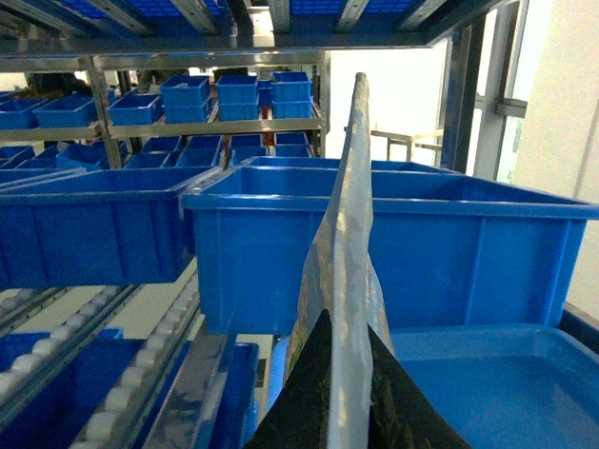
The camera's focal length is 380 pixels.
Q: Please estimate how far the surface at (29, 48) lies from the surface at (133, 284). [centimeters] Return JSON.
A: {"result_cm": 61.7}
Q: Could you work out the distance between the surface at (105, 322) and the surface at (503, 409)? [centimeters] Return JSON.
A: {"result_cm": 56.8}
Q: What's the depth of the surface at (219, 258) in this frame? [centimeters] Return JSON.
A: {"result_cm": 41.3}
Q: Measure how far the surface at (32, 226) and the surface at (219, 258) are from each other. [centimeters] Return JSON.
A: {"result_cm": 40.5}
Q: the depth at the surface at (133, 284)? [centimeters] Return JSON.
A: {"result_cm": 66.9}
